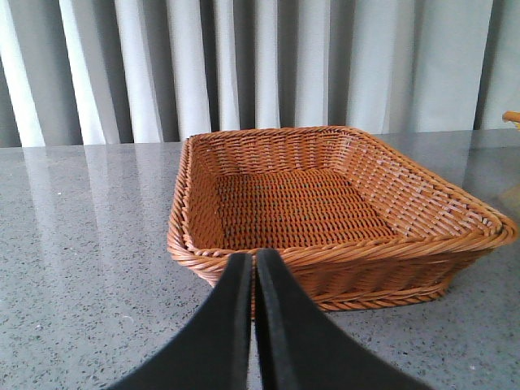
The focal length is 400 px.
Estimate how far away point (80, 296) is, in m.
0.320
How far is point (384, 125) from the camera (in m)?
0.789
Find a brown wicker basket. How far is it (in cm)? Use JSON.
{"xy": [370, 231], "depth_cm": 39.0}
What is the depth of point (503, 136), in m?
0.761
